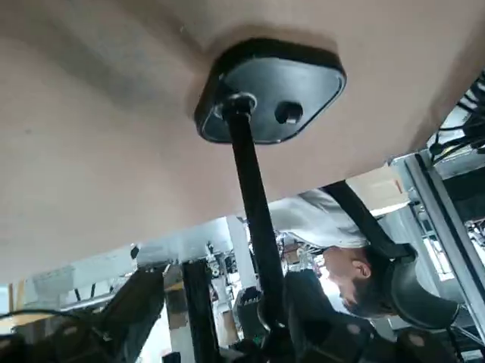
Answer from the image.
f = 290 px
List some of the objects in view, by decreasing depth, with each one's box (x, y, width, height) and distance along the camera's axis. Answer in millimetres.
- black office chair: [322, 182, 137, 148]; 801 mm
- black metal stand: [222, 95, 64, 233]; 252 mm

